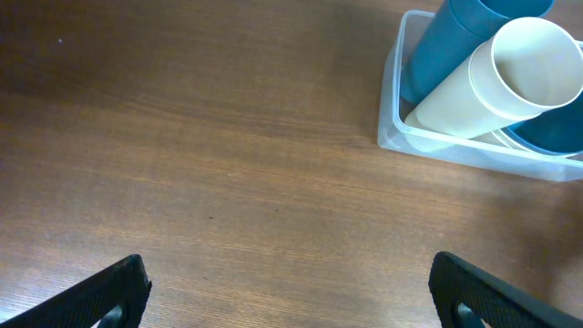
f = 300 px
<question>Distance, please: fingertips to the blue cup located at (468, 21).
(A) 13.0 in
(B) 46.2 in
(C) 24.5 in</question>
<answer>A</answer>
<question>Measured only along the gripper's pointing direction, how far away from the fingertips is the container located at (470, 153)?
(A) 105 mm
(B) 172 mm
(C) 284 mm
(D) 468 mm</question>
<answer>C</answer>
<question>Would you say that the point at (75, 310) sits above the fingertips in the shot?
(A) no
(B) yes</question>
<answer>A</answer>
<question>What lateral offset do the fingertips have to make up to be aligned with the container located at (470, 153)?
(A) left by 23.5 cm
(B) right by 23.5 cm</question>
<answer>B</answer>
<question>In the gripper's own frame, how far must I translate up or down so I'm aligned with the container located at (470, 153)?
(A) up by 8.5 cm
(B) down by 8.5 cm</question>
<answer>B</answer>
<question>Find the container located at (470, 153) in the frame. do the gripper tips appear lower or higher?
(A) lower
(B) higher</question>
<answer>A</answer>
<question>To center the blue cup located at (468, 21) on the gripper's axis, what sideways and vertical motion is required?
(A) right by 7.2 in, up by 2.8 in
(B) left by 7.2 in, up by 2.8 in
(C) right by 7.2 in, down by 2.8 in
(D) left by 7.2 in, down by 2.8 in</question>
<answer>A</answer>
